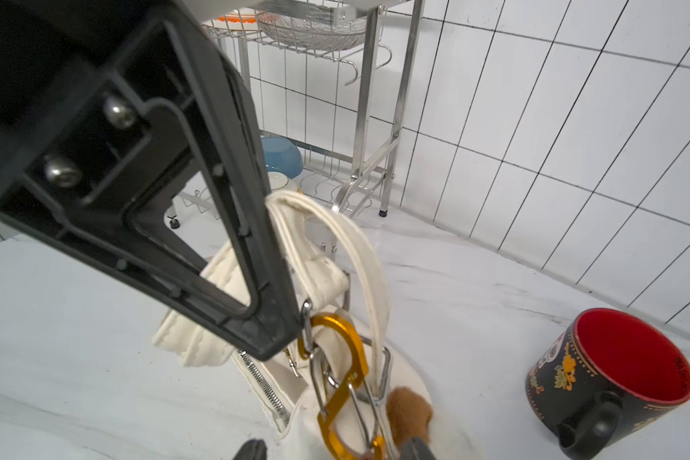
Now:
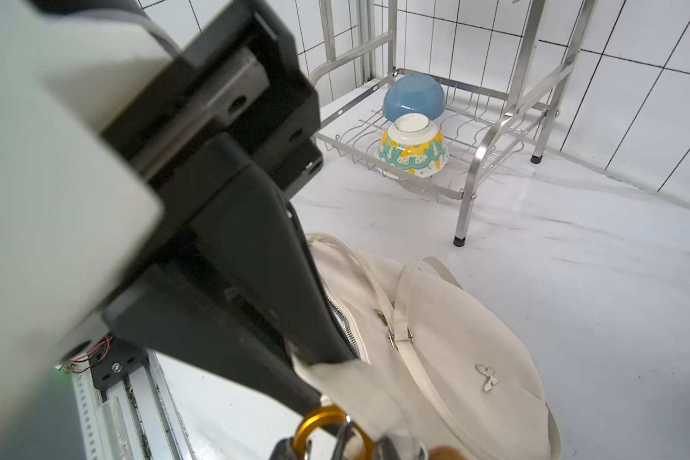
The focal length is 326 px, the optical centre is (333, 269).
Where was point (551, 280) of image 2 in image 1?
[407, 319]
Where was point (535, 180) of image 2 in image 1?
[384, 231]
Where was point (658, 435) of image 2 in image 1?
[501, 443]
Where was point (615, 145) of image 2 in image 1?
[437, 202]
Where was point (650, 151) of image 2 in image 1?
[460, 206]
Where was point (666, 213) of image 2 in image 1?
[477, 254]
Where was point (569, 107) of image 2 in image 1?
[401, 172]
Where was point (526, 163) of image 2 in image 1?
[375, 216]
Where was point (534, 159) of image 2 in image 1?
[381, 213]
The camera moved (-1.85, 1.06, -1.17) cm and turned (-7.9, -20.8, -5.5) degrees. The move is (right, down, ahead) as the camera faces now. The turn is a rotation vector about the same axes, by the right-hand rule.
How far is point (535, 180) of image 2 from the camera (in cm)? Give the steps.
Match in image 1: (384, 231)
Lens distortion: small
With the camera's turn undone = (384, 231) rotated by (7.9, 20.8, 5.5) degrees = (529, 187)
Shift in y = 187 - 180 = 7 px, too small to triangulate
Depth by eye ≈ 52.7 cm
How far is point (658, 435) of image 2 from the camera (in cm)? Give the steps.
Match in image 1: (501, 443)
Lens distortion: small, but non-square pixels can throw off triangulation
Depth by eye ≈ 31.0 cm
